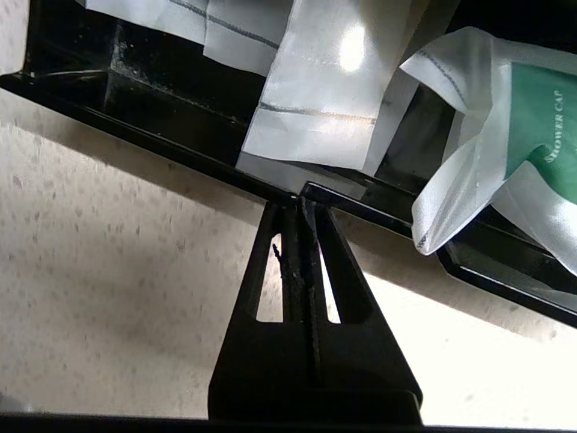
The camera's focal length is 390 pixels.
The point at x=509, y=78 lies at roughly 4 inches from the camera.
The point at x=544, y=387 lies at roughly 7 inches from the camera.
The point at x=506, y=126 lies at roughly 4 inches from the camera.
